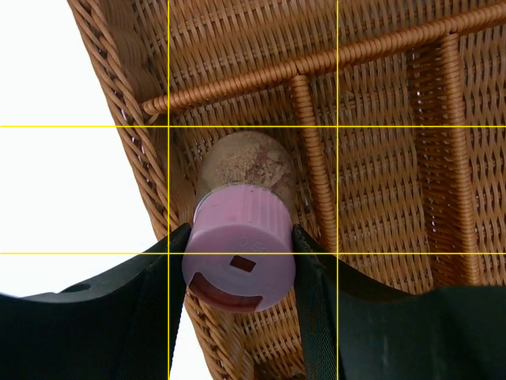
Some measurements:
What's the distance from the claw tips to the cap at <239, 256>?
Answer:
33 mm
